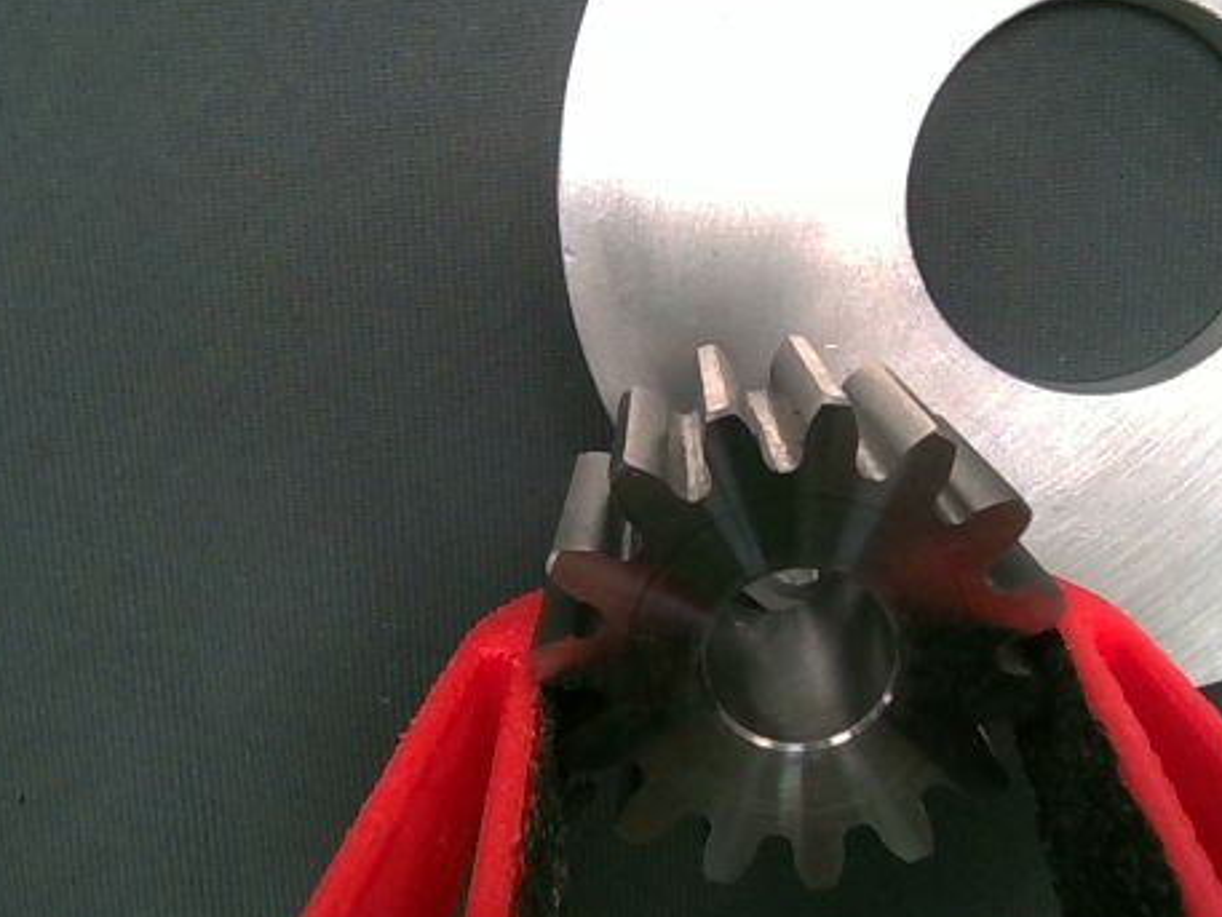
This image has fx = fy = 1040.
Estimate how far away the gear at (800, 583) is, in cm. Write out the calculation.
Physical size ≈ 4.3 cm
Edge pixels: (706, 844), (879, 370)
Size in pixels = sqrt((879 - 706)^2 + (844 - 370)^2) = 505 px
Distance from the camera = focal length * physical size / size in pixels = 1040 * 4.3 / 505 = 8.9 cm
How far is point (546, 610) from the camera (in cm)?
8.0
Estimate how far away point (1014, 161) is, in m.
0.134
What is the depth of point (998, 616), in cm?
8.1
